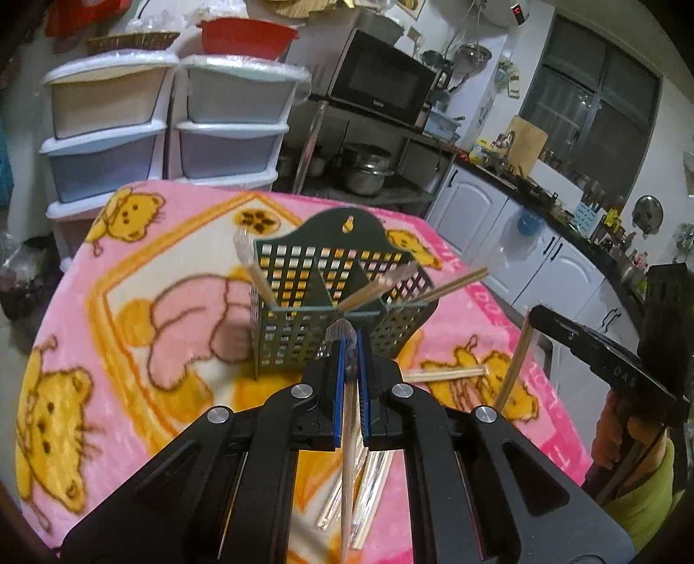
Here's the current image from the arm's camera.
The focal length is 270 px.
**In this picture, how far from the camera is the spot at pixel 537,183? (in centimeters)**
158.5 centimeters

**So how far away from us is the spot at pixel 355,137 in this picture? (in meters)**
1.345 meters

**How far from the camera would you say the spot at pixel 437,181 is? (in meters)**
1.624 meters

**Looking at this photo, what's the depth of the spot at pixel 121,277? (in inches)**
10.5 inches

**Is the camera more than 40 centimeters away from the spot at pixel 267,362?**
no

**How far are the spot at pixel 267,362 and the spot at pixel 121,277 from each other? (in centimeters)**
24.2 centimeters

